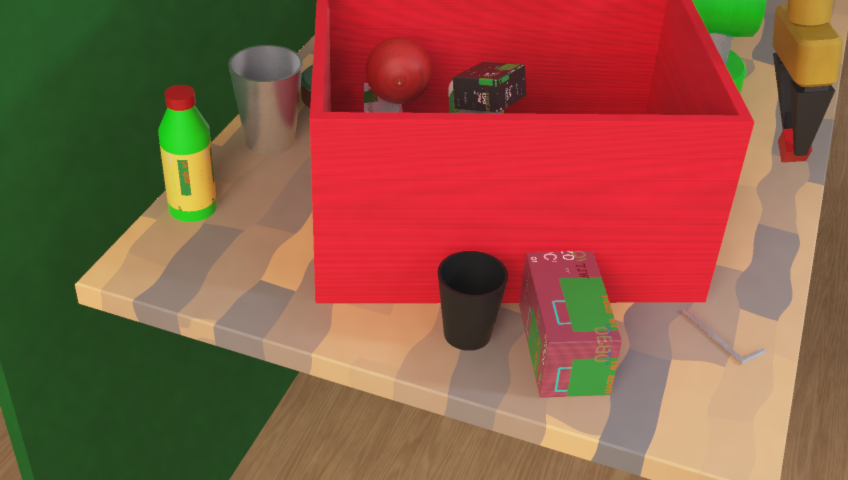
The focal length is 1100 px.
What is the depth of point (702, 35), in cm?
111.6
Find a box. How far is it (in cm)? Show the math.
Pixel: (489, 86)
Edge pixels: (453, 87), (525, 87)
Span in pixels = 525 - 453 = 72 px
Physical span ≈ 7.6 cm
Depth = focal length * physical span / span in pixels = 1100 * 7.6 / 72 = 116.1 cm
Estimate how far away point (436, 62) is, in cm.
126.7
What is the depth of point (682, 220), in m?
1.060
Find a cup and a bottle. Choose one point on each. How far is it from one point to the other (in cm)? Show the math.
Cup: at (267, 99), depth ≈ 124.5 cm
Bottle: at (187, 157), depth ≈ 114.6 cm
Difference in the image plane ≈ 10.1 cm
Depth difference = 124.5 - 114.6 = 9.9 cm
Total distance = sqrt(difference in the image plane^2 + depth difference^2) = sqrt(10.1^2 + 9.9^2) = 14.1 cm
